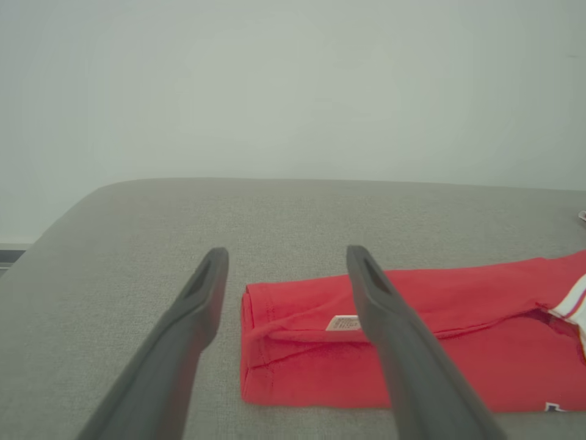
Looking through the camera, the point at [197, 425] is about 19 centimetres away.
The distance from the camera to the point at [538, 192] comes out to 53 centimetres.
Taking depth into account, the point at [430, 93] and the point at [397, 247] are 43 centimetres apart.
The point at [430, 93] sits 63 centimetres from the camera.
